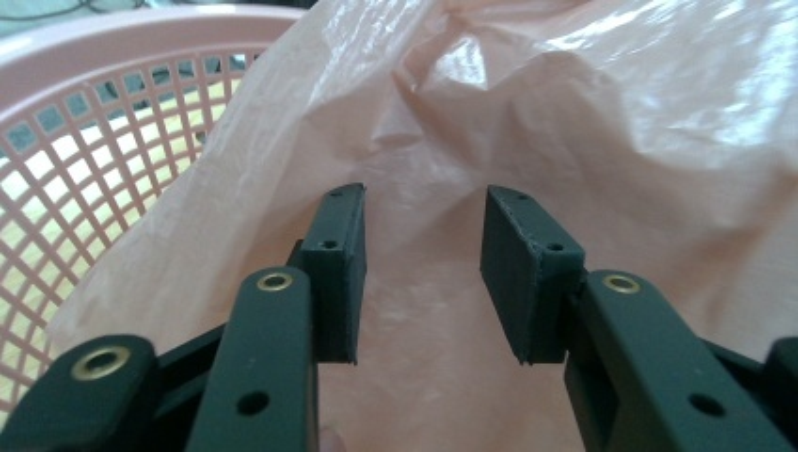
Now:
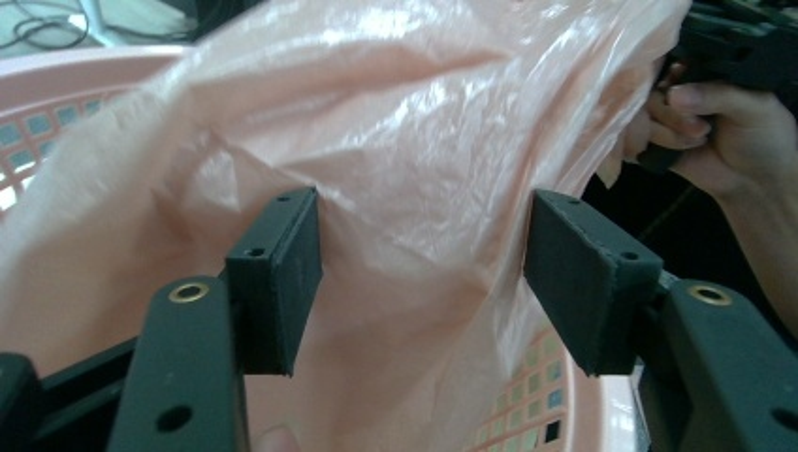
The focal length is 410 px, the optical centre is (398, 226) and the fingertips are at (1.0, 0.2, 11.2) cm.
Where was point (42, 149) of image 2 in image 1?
[161, 98]
